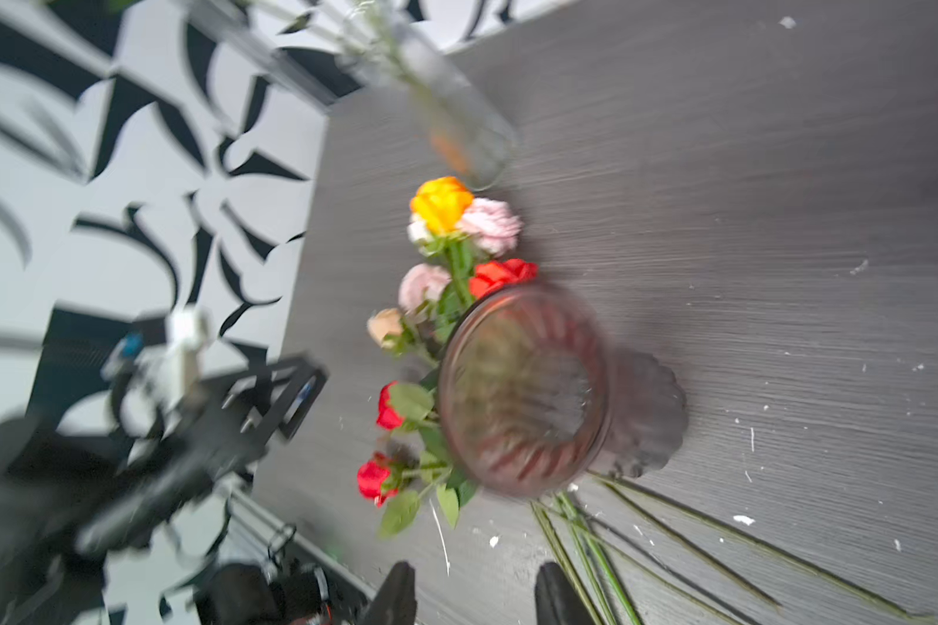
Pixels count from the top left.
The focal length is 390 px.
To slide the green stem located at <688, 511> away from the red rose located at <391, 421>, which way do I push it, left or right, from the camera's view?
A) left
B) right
B)
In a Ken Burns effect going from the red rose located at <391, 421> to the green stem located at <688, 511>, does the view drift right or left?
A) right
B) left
A)
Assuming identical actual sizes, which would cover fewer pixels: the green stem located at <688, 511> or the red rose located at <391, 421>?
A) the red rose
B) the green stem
A)
